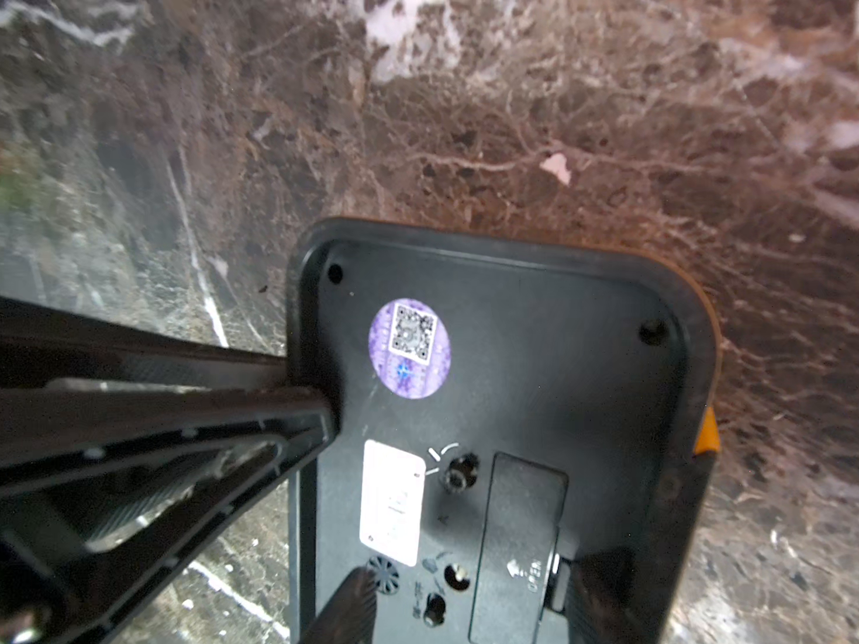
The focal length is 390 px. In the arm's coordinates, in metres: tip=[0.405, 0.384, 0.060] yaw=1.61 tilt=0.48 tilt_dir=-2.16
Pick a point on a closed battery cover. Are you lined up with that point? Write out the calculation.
Closed battery cover: at (518, 547)
Spot straight below the gripper: (480, 564)
Offset right in the image ≈ 0.010 m
Offset up in the image ≈ 0.007 m
Image right, in the arm's axes = (cos(yaw), sin(yaw)) = (cos(1.61), sin(1.61)) = (-0.039, 0.999)
Image up, in the arm's axes = (-sin(yaw), cos(yaw)) = (-0.999, -0.039)
Move = offset right × image right + offset up × image up = 0.010 × (-0.039, 0.999) + 0.007 × (-0.999, -0.039) = (-0.007, 0.010) m
Target = tip + move = (0.405, 0.384) + (-0.007, 0.010) = (0.398, 0.394) m
Distance to move = √((-0.007)² + 0.010²) = 0.012 m
Lined up (within 0.02 m)? 0.012 < 0.02, so yes
